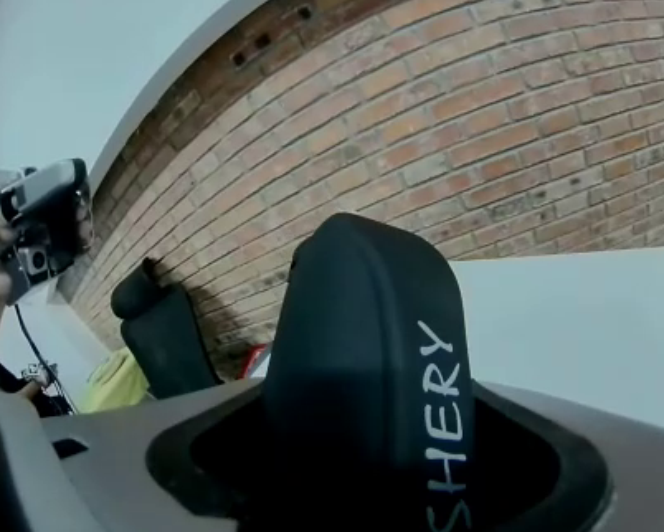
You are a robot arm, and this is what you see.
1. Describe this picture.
A tilted wide-angle view shows a black gripper part with white letters in front, with a brick wall, a dark chair, something yellow-green and part of a person holding a device beyond it.
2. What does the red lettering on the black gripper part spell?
The lettering is white rather than red, and the part in view reads "SHERY".
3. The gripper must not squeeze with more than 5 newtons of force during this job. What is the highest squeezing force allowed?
5 newtons
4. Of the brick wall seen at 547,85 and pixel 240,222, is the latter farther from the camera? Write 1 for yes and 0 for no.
1
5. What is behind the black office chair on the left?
A brick wall is behind the chair.
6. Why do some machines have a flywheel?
A flywheel stores rotational energy and helps keep the machine's speed steady.
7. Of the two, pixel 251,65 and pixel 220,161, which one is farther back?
pixel 220,161
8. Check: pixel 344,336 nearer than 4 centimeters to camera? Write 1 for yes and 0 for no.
0
